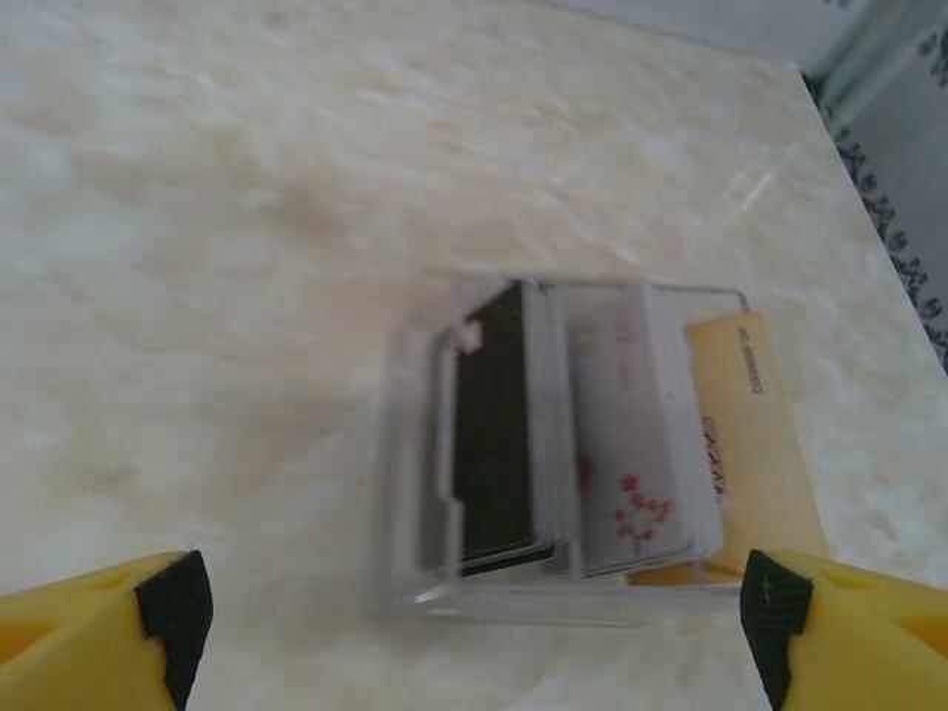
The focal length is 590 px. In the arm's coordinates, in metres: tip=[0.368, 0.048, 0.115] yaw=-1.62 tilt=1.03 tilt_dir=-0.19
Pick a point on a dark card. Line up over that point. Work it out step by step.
Dark card: at (493, 430)
Where the gripper would land: (400, 651)
Gap right in the picture ~ 0.019 m
Gap up in the picture ~ 0.057 m
Picture right, in the arm's axes = (cos(yaw), sin(yaw)) = (cos(-1.62), sin(-1.62)) = (-0.049, -0.999)
Picture up, in the arm's axes = (-sin(yaw), cos(yaw)) = (0.999, -0.049)
Move = gap right * picture right + gap up * picture up = 0.019 * (-0.049, -0.999) + 0.057 * (0.999, -0.049) = (0.056, -0.022) m
New position = tip + move = (0.368, 0.048) + (0.056, -0.022) = (0.424, 0.026) m
Distance to move = sqrt(0.056**2 + (-0.022)**2) = 0.060 m
Lined up already (within 0.02 m)? 0.060 >= 0.02, so no
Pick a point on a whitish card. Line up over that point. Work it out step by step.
Whitish card: at (630, 458)
Where the gripper would land: (400, 651)
Gap right in the picture ~ 0.057 m
Gap up in the picture ~ 0.047 m
Picture right, in the arm's axes = (cos(yaw), sin(yaw)) = (cos(-1.62), sin(-1.62)) = (-0.049, -0.999)
Picture up, in the arm's axes = (-sin(yaw), cos(yaw)) = (0.999, -0.049)
Move = gap right * picture right + gap up * picture up = 0.057 * (-0.049, -0.999) + 0.047 * (0.999, -0.049) = (0.044, -0.059) m
New position = tip + move = (0.368, 0.048) + (0.044, -0.059) = (0.412, -0.011) m
Distance to move = sqrt(0.044**2 + (-0.059)**2) = 0.074 m
Lined up already (within 0.02 m)? 0.074 >= 0.02, so no
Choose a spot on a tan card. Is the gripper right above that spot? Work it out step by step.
Tan card: at (756, 445)
Where the gripper would land: (400, 651)
Gap right in the picture ~ 0.099 m
Gap up in the picture ~ 0.054 m
Picture right, in the arm's axes = (cos(yaw), sin(yaw)) = (cos(-1.62), sin(-1.62)) = (-0.049, -0.999)
Picture up, in the arm's axes = (-sin(yaw), cos(yaw)) = (0.999, -0.049)
Move = gap right * picture right + gap up * picture up = 0.099 * (-0.049, -0.999) + 0.054 * (0.999, -0.049) = (0.049, -0.102) m
New position = tip + move = (0.368, 0.048) + (0.049, -0.102) = (0.417, -0.054) m
Distance to move = sqrt(0.049**2 + (-0.102)**2) = 0.113 m
Lined up (within 0.02 m)? 0.113 >= 0.02, so no
